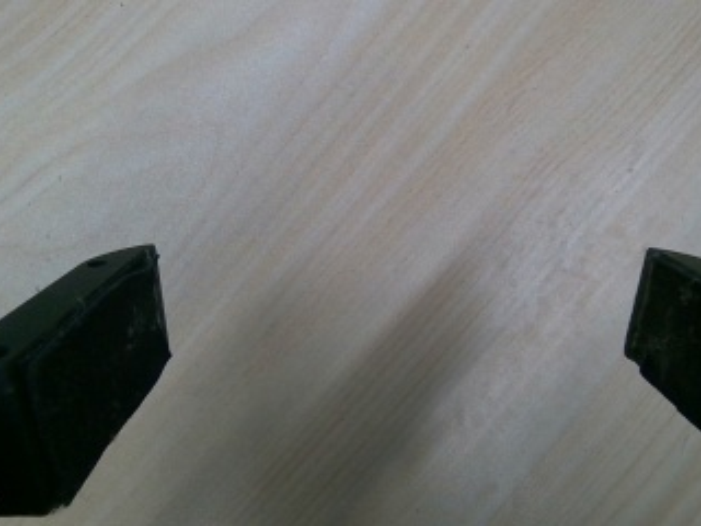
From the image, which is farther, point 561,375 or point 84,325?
point 561,375

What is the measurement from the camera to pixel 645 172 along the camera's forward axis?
0.138 metres

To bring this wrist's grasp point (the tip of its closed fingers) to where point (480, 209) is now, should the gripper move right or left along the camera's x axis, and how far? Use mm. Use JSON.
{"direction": "right", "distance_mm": 23}

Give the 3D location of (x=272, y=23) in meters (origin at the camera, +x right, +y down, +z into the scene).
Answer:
(-0.021, -0.066, 0.131)

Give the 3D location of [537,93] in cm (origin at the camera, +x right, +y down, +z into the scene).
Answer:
(5.5, -5.0, 13.7)

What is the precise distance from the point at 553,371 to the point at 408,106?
85mm

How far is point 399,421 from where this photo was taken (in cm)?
12.7

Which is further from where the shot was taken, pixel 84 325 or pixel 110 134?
pixel 110 134

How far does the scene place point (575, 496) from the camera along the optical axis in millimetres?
129

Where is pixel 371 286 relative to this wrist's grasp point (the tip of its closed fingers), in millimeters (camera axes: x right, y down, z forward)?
(-8, 0, 16)

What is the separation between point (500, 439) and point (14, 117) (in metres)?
0.154

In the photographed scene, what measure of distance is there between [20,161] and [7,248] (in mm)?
23

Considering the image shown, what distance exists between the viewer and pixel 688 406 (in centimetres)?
7.4

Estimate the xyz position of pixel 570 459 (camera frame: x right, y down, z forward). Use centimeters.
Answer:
(6.1, 5.5, 13.0)

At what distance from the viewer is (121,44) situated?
0.417 feet

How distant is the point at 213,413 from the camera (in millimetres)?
123

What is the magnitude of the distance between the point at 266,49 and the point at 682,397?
124mm

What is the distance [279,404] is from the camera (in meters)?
0.124

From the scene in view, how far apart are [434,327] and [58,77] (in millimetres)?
120

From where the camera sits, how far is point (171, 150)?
0.126 m

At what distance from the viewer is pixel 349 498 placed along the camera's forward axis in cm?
12.4

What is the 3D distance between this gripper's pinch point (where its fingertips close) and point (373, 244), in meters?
0.022

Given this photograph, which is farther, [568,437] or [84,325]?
[568,437]

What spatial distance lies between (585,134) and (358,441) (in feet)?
0.358

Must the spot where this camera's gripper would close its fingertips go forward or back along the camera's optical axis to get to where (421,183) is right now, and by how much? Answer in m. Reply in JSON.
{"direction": "forward", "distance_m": 0.019}
